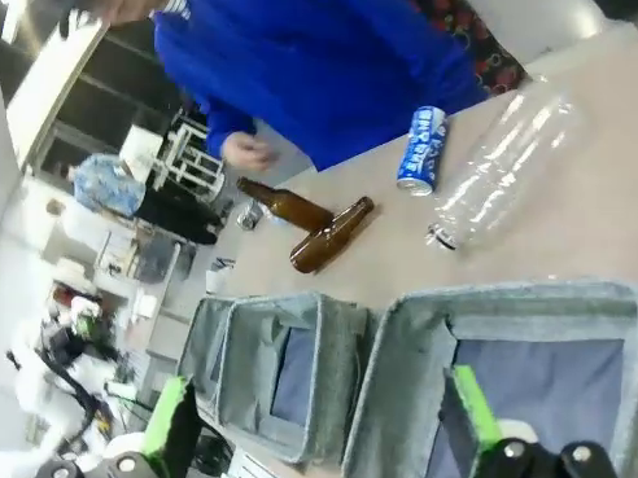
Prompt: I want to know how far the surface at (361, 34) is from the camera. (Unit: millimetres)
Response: About 729 mm.

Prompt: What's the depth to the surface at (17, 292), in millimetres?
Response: It's 5091 mm away.

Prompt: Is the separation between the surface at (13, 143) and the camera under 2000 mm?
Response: No

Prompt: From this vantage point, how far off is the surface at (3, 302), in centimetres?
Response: About 499.5 cm from the camera.

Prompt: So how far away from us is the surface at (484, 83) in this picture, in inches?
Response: Roughly 49.9 in from the viewpoint.

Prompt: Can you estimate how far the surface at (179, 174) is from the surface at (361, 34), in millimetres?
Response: It comes to 4567 mm.

